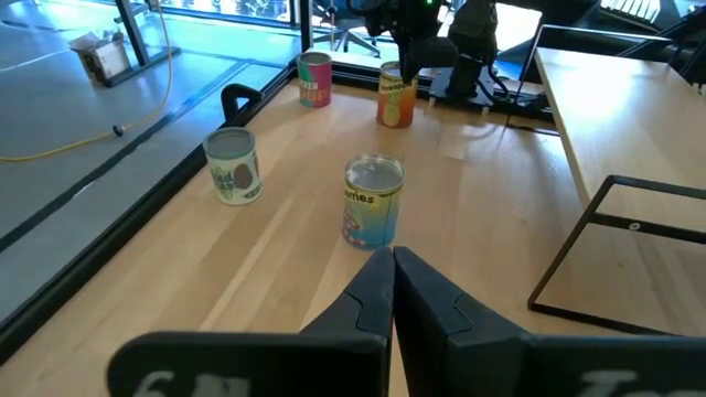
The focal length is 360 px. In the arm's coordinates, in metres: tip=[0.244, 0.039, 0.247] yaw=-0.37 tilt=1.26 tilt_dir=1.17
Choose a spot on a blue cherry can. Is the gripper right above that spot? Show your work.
Blue cherry can: at (373, 202)
Spot straight below the gripper: below the image
Gap right in the image ≈ 0.020 m
Gap up in the image ≈ 0.230 m
Image right, in the arm's axes = (cos(yaw), sin(yaw)) = (cos(-0.37), sin(-0.37)) = (0.932, -0.362)
Image up, in the arm's axes = (-sin(yaw), cos(yaw)) = (0.362, 0.932)
Move = gap right × image right + gap up × image up = 0.020 × (0.932, -0.362) + 0.230 × (0.362, 0.932) = (0.102, 0.207) m
Goal = tip + move = (0.244, 0.039) + (0.102, 0.207) = (0.346, 0.246) m
Distance to move = √(0.102² + 0.207²) = 0.231 m
Lined up (within 0.02 m)? 0.231 ≥ 0.02, so no
